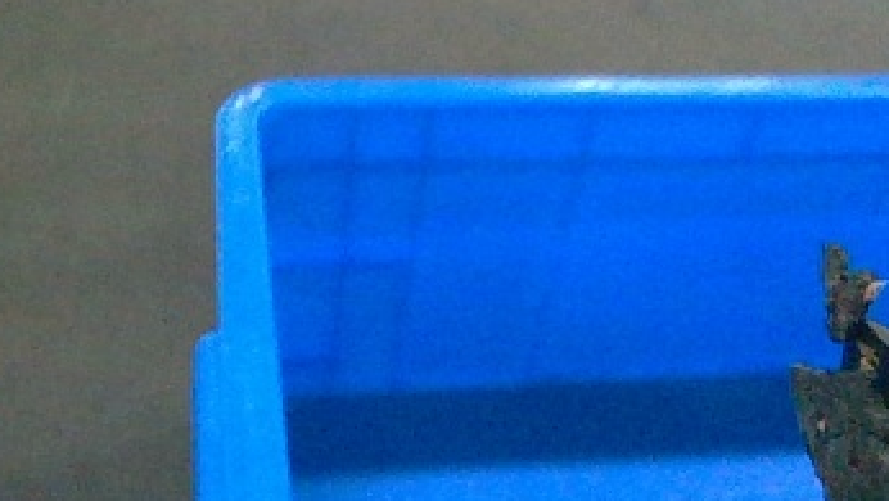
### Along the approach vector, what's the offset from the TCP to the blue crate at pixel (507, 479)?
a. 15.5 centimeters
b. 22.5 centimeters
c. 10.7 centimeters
b.

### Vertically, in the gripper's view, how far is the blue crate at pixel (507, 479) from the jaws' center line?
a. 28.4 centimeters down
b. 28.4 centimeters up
a.

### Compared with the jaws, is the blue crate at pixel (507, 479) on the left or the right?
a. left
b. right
b.

